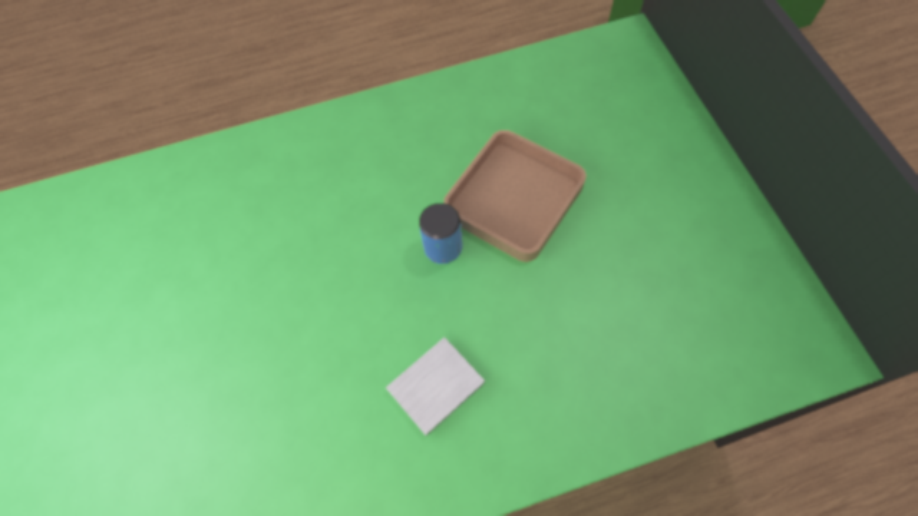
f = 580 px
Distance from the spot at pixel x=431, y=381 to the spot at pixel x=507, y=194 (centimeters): 41
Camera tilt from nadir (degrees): 26
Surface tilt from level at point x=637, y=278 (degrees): 0
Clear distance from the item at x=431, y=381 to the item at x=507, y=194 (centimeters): 21
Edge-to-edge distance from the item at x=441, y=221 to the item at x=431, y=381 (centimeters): 15
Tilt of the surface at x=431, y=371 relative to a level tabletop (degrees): 0
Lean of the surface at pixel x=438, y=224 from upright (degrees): 90
